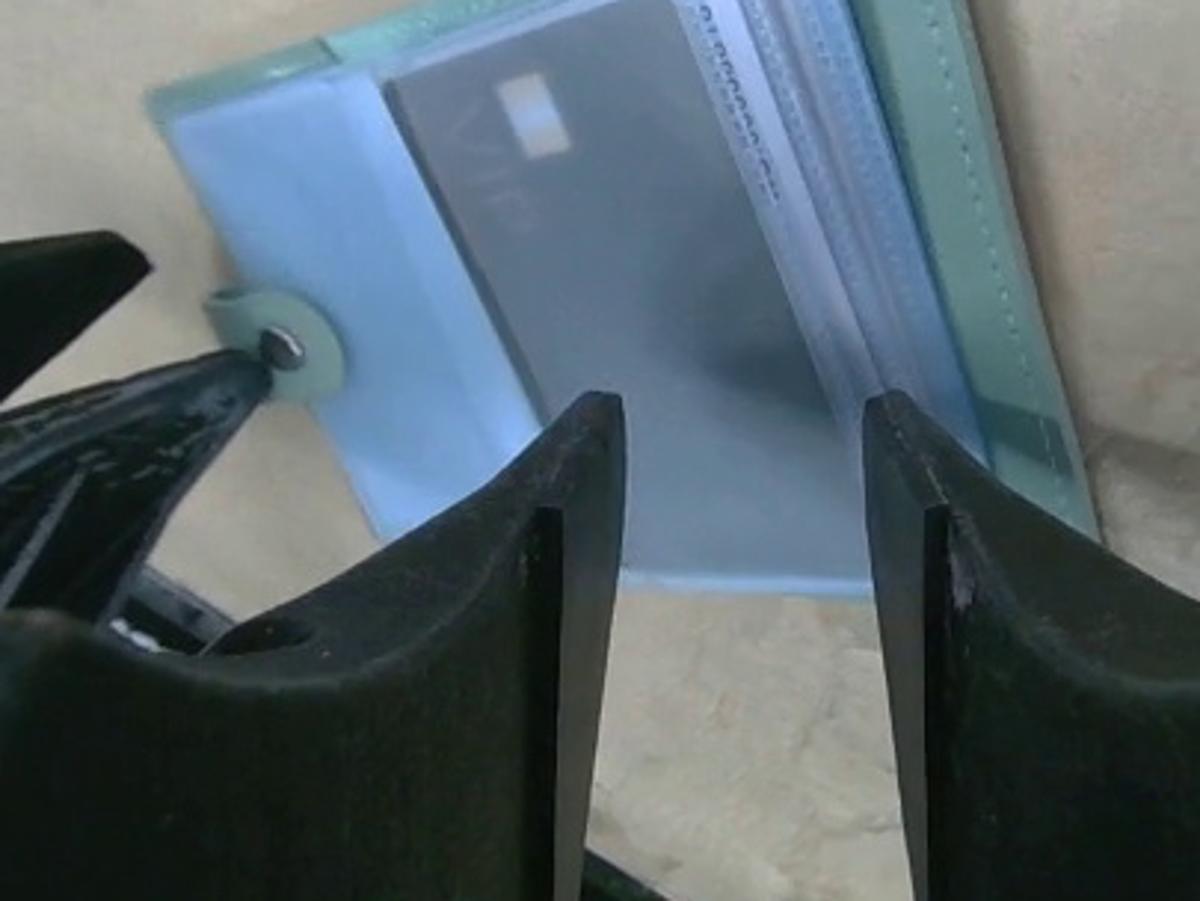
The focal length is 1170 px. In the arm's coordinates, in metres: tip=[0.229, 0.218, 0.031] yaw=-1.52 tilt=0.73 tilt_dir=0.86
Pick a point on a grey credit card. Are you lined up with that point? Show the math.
Grey credit card: at (567, 137)
Where the gripper would land if lowered straight down: (800, 375)
Error right in the picture ≈ -0.037 m
Error up in the picture ≈ 0.029 m
Picture right, in the arm's axes = (cos(yaw), sin(yaw)) = (cos(-1.52), sin(-1.52)) = (0.051, -0.999)
Picture up, in the arm's axes = (-sin(yaw), cos(yaw)) = (0.999, 0.051)
Move = error right × picture right + error up × picture up = -0.037 × (0.051, -0.999) + 0.029 × (0.999, 0.051) = (0.027, 0.038) m
New position = tip + move = (0.229, 0.218) + (0.027, 0.038) = (0.256, 0.256) m
Distance to move = √(0.027² + 0.038²) = 0.047 m
Lined up (within 0.02 m)? 0.047 ≥ 0.02, so no
